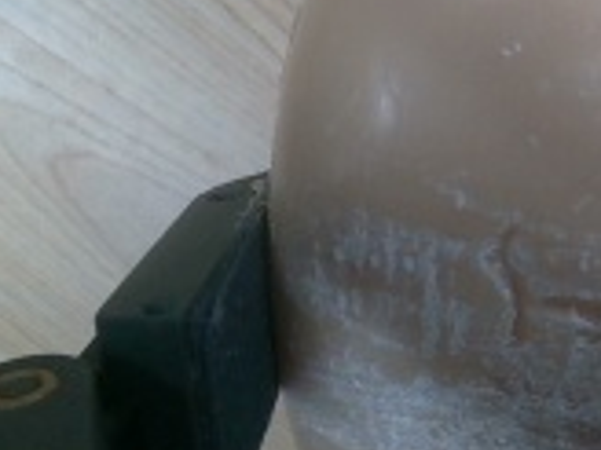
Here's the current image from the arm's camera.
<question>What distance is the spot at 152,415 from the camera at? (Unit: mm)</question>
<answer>73 millimeters</answer>
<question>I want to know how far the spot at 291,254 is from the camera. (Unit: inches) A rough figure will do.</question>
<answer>3 inches</answer>
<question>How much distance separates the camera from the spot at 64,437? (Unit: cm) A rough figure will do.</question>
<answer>7 centimeters</answer>
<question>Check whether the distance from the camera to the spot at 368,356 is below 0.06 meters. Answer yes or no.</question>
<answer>no</answer>
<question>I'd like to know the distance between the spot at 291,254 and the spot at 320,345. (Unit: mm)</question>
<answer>10 millimeters</answer>
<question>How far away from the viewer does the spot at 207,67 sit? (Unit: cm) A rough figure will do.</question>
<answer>15 centimeters</answer>
